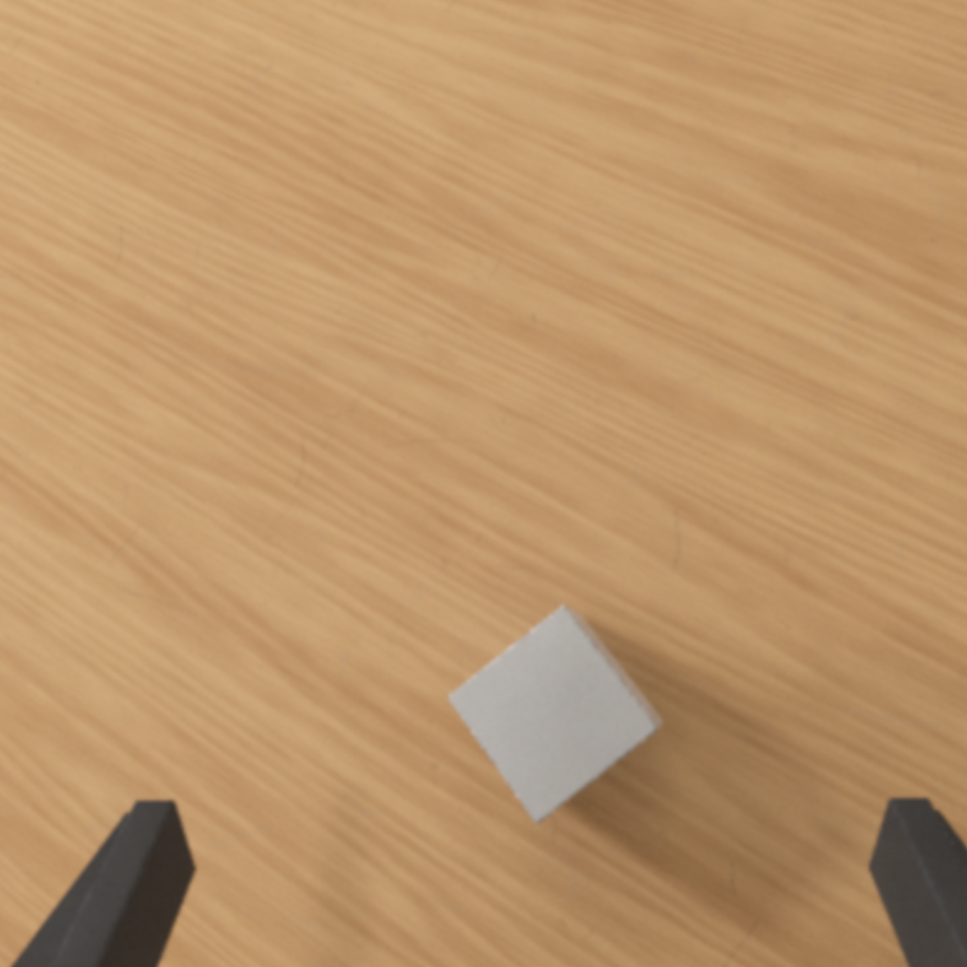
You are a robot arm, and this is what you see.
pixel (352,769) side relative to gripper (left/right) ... Left.
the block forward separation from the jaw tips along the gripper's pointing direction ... 4 cm.
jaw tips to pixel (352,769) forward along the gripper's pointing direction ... 6 cm.
